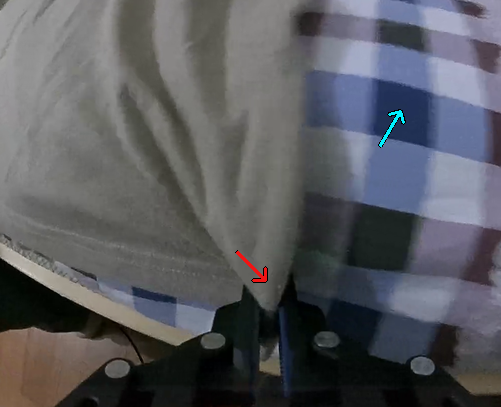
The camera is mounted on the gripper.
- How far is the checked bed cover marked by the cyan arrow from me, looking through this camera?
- around 10.3 cm
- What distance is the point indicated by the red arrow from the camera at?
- around 9.8 cm
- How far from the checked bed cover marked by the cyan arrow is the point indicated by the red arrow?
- around 7.9 cm
